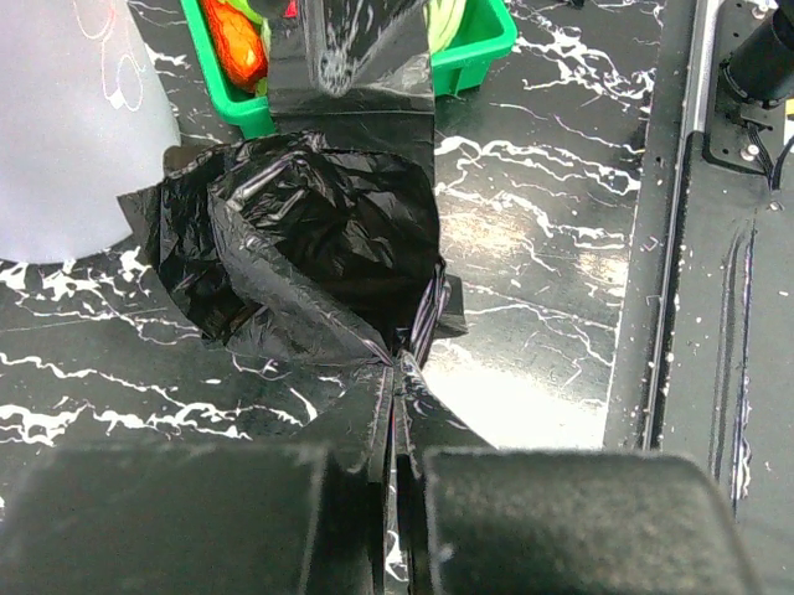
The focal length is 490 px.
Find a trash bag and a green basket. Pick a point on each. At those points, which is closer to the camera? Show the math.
Trash bag: at (290, 244), depth ≈ 15.2 cm
Green basket: at (486, 36), depth ≈ 40.7 cm
Depths: 15.2 < 40.7
Answer: trash bag
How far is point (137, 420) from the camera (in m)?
0.341
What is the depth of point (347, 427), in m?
0.088
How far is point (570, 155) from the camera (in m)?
0.433
